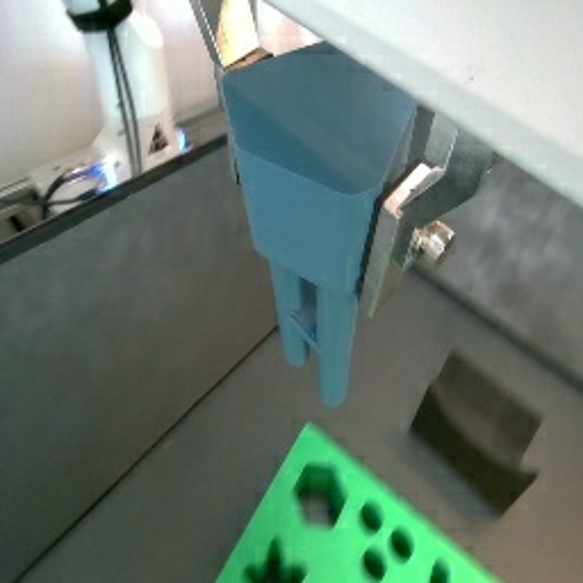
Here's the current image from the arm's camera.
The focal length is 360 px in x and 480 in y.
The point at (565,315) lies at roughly 523 mm from the camera.
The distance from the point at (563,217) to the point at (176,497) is 623 mm.
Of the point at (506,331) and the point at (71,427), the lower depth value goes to the point at (71,427).
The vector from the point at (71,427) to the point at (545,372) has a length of 629 mm.
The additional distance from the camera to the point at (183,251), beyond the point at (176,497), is 60 mm.
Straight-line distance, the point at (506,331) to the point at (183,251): 496 mm.
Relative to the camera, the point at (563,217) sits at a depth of 541 mm.
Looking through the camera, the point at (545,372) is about 524 mm away.
